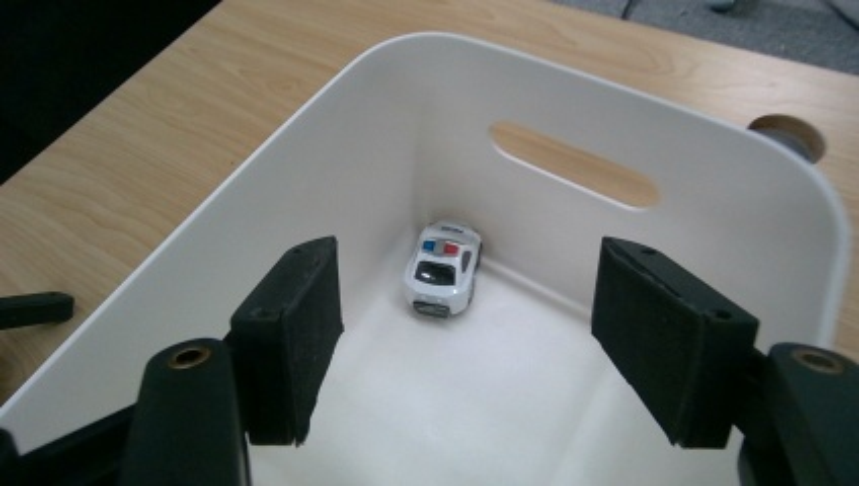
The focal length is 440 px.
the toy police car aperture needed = 37 mm.
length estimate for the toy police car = 62 mm.
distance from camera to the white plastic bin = 248 mm.
